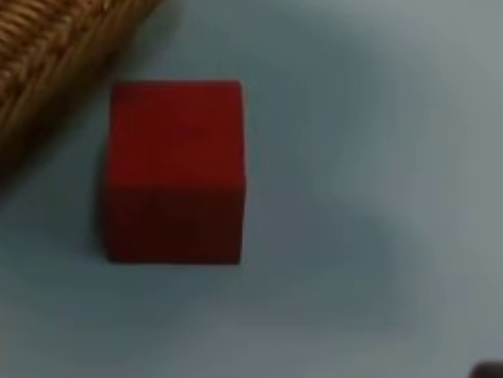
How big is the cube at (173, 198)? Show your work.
Actual span ≈ 6.8 cm
Edges: (173, 83), (173, 263)
Apparent span = 263 − 83 = 180 px
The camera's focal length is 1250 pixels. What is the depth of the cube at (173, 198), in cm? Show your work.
Distance = focal length × actual span ÷ apparent span = 1250 × 6.8 ÷ 180 = 47.2 cm
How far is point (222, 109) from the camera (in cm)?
45.4
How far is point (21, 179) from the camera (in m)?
0.506
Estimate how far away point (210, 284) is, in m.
0.467
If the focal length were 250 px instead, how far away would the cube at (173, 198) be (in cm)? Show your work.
Distance = focal length × actual span ÷ apparent span = 250 × 6.8 ÷ 180 = 9.4 cm
